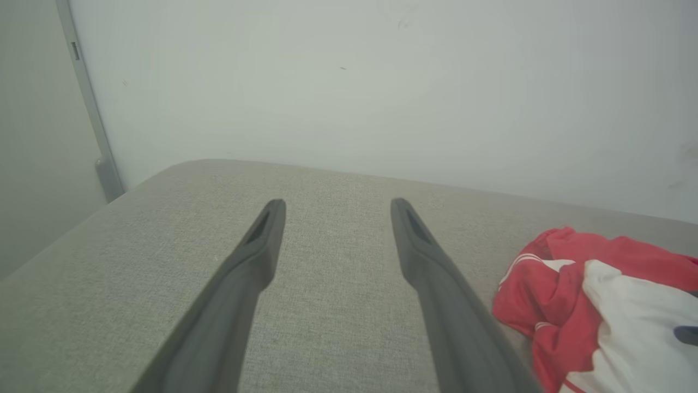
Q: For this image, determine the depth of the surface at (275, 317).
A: 21.9 centimetres
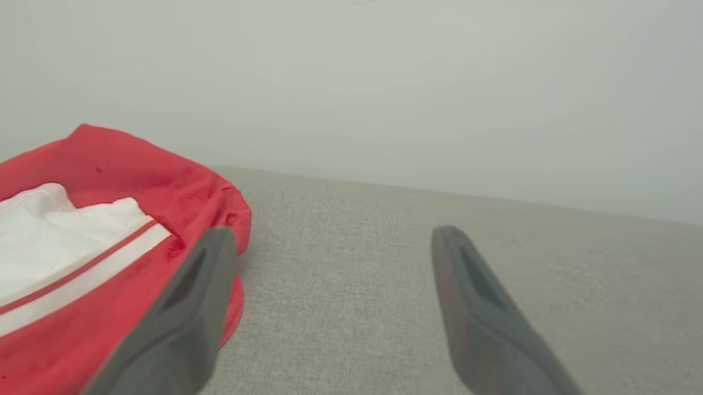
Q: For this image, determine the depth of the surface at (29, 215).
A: 26.8 centimetres
